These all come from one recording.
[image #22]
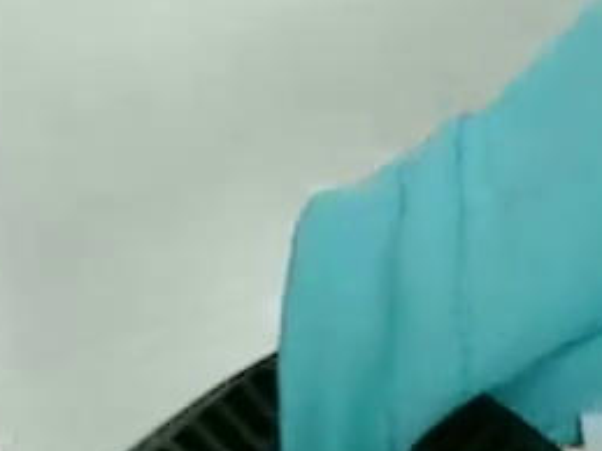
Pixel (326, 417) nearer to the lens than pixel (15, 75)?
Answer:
yes
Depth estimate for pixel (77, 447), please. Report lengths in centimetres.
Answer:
38.1cm
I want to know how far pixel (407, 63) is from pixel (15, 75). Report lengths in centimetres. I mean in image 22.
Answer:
15.3cm
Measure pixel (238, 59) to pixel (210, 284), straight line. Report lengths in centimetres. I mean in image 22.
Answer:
7.7cm
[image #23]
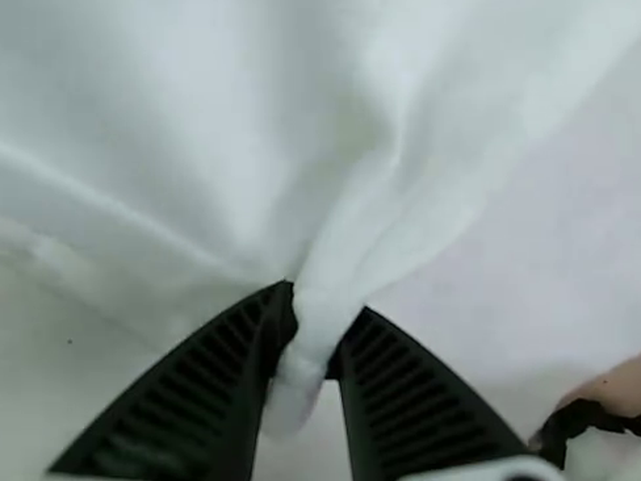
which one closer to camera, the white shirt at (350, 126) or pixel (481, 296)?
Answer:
the white shirt at (350, 126)
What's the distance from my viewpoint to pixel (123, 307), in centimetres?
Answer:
14.1cm
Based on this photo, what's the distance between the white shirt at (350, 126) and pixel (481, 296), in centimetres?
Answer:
6.0cm
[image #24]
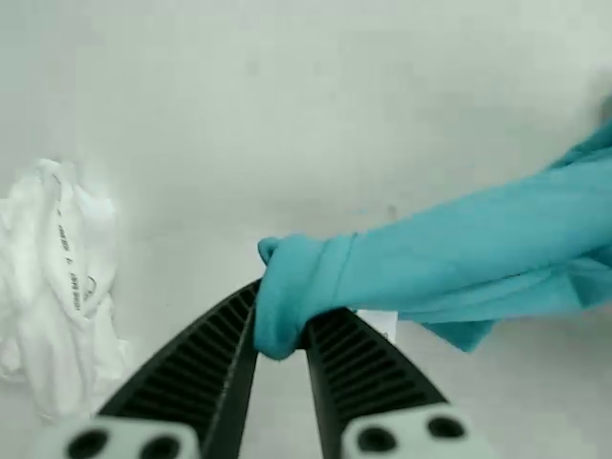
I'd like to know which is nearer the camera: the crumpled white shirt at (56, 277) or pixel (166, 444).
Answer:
pixel (166, 444)
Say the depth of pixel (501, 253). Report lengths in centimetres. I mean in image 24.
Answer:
14.4cm
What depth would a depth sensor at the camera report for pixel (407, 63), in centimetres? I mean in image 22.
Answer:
33.2cm
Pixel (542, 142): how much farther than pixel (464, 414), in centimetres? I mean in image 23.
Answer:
4.0cm
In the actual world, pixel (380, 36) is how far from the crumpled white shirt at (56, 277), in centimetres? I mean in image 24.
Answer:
29.8cm
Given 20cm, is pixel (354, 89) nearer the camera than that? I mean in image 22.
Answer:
no
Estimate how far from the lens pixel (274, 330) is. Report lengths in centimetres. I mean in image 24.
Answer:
11.6cm
